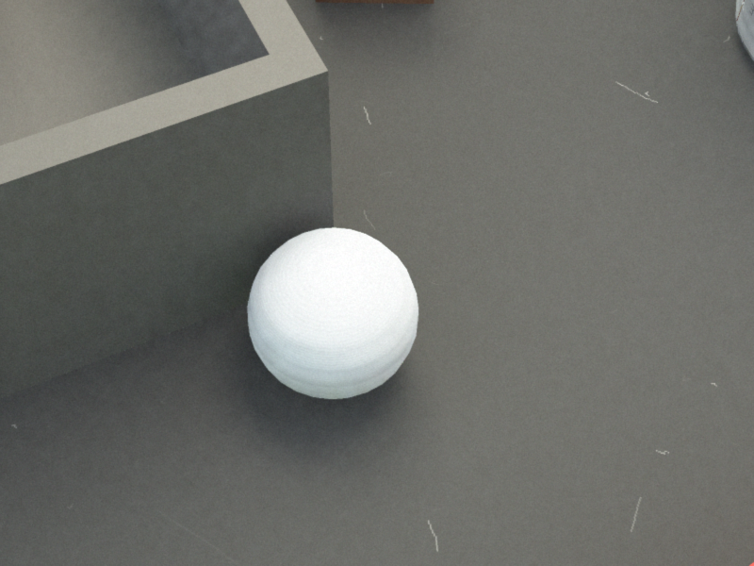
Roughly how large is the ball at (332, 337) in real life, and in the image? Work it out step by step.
Real size ≈ 3.9 cm
Edge pixels: (332, 228), (332, 398)
Size in the image = 398 - 228 = 170 px
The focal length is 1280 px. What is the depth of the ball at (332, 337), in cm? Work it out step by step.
Depth = focal length * real size / size in the image = 1280 * 3.9 / 170 = 29.4 cm
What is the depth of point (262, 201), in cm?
29.1
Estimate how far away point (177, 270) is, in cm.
29.8
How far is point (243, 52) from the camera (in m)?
0.291
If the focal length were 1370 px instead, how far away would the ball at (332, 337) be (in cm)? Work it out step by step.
Depth = focal length * real size / size in the image = 1370 * 3.9 / 170 = 31.4 cm
